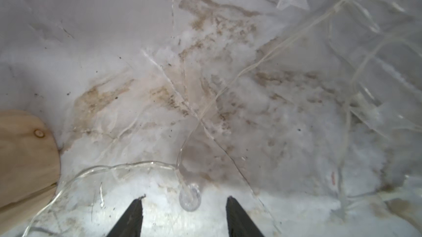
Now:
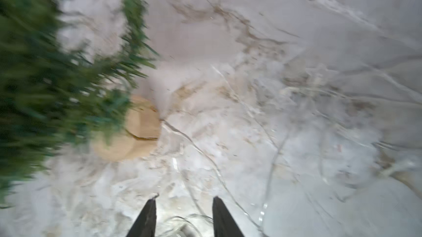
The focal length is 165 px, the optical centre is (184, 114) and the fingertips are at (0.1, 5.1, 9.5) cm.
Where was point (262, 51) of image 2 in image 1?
[223, 26]
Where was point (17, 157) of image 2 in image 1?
out of view
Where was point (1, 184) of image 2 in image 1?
out of view
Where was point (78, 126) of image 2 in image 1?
out of view
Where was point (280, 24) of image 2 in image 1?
out of view
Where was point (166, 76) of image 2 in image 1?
[62, 69]
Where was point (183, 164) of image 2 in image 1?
[105, 222]
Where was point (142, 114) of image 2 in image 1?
out of view
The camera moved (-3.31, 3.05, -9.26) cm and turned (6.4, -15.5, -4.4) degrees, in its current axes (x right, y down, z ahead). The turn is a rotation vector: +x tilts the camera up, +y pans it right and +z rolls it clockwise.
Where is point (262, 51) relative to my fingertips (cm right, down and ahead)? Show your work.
In image 1: (223, 26)
Lens distortion: small
Without the rotation = (223, 26) rotated by (-6.4, 15.5, 4.4) degrees = (278, 45)
Disparity in x = 278 - 262 = 16 px
Pixels from centre = 278 - 184 = 94 px
Depth = (focal length · move right - pixels from centre · move ahead) / disparity = (165 · (-3.31) - 94 · (-9.26)) / 16 = (-546.15 - (-870.44)) / 16 = 324.29 / 16 = 20.3 cm
Right of the camera ≈ 9.6 cm
Down from the camera ≈ -7.2 cm
From the fingertips = (right, down, depth) - fingertips = (9.6, -7.2, 20.3) - (0.1, 5.1, 9.5) = (9.5, -12.3, 10.8) cm
Would closing now pinch that exact spot? no
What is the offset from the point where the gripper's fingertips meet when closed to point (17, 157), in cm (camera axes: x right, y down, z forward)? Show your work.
In image 1: out of view, so can't triangulate
Depth by eye ≈ 8.5 cm
Right of the camera = (x - centre x) · depth / focal length = (17 - 184) · 8.5 / 165 = -8.6 cm
Down from the camera = (y - centre y) · depth / focal length = (157 - 114) · 8.5 / 165 = 2.2 cm
From the fingertips = (right, down, depth) - fingertips = (-8.6, 2.2, 8.5) - (0.1, 5.1, 9.5) = (-8.7, -2.9, -1.0) cm
Would closing now pinch that exact spot? no
